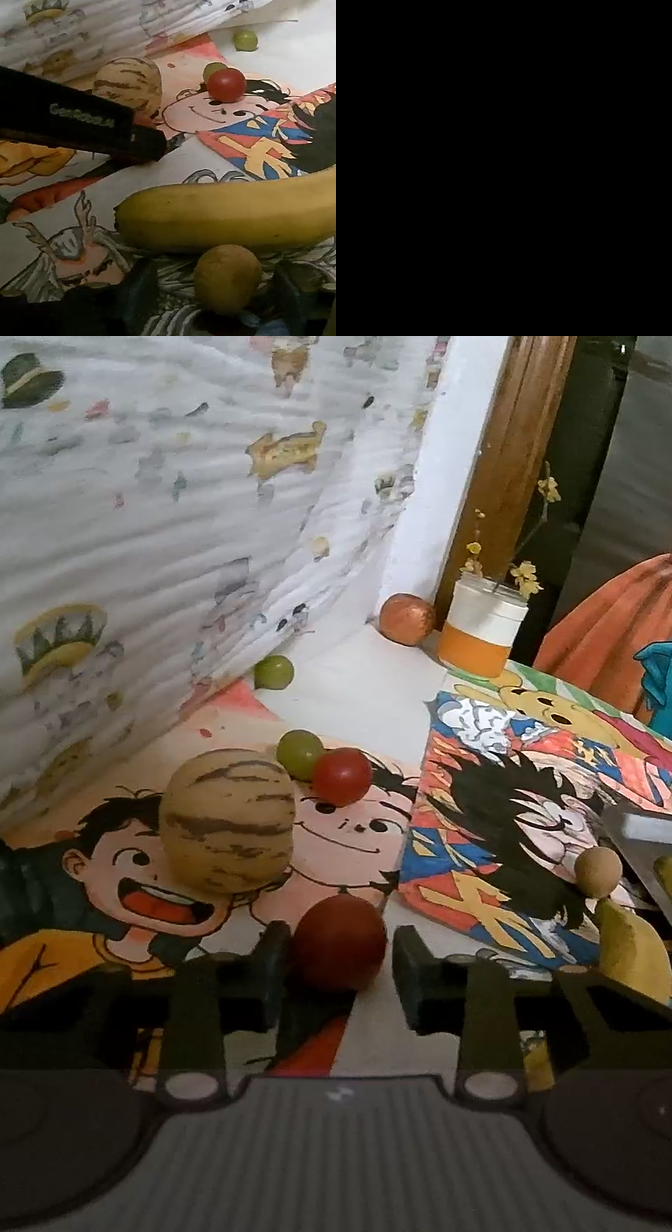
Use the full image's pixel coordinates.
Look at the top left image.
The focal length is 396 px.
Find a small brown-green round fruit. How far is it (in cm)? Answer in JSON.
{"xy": [227, 277], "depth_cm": 14.5}
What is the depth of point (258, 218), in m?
0.163
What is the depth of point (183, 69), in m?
0.367
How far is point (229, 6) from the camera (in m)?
0.375
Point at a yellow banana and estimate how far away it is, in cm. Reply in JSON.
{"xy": [241, 213], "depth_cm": 16.4}
